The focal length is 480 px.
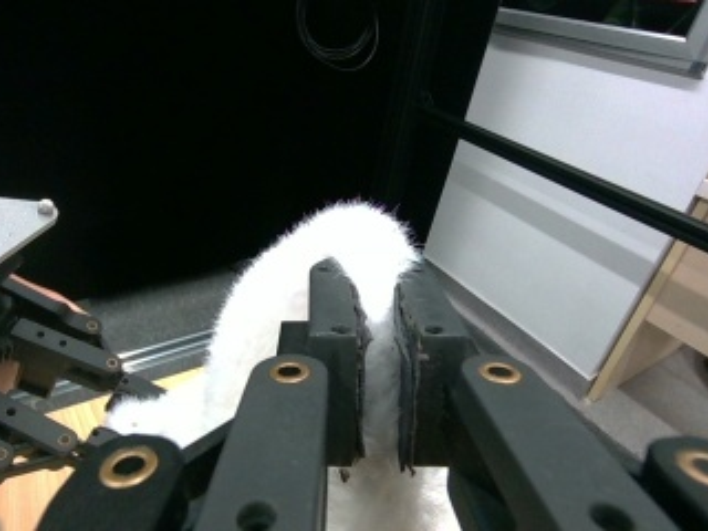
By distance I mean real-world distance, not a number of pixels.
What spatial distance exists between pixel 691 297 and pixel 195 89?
1.363 meters

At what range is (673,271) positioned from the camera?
1.237 metres

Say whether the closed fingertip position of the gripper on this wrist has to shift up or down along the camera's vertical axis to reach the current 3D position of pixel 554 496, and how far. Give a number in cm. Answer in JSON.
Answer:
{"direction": "down", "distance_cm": 1.7}

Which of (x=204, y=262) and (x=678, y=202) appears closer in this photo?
(x=678, y=202)

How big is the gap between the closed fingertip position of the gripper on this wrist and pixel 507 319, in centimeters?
163.7

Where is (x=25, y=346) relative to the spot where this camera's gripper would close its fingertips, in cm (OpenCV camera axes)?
(-15.0, 3.0, 9.3)

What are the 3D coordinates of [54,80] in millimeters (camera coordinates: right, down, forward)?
(-682, -421, 1048)

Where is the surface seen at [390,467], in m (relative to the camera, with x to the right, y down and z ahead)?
(0.007, 0.040, 0.096)

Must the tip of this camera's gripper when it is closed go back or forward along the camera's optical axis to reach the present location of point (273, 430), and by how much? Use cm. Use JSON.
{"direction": "back", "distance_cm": 5.6}

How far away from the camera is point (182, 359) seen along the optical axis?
1.391 m

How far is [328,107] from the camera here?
1.513 m

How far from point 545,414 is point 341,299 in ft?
0.138

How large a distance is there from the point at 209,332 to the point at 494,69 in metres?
1.190

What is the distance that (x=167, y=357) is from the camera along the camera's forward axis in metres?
1.387

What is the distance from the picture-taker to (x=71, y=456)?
0.616 feet

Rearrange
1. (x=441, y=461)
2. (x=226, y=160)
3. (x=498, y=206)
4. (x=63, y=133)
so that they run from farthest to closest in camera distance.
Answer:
(x=498, y=206), (x=226, y=160), (x=63, y=133), (x=441, y=461)

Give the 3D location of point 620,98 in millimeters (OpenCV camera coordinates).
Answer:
(646, -407, 1200)

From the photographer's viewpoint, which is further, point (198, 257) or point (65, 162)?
point (198, 257)

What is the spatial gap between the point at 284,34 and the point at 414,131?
45.5 centimetres

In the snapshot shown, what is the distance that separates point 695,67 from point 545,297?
70.9cm

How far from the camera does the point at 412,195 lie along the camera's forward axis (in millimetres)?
1530

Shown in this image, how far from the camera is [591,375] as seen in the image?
4.781ft

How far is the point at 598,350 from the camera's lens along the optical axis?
142.0 centimetres

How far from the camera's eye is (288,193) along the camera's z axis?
64.61 inches

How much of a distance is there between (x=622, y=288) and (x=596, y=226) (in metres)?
0.179

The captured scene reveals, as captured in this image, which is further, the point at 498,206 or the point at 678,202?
the point at 498,206

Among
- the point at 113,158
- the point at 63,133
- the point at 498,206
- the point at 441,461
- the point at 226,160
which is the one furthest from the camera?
the point at 498,206
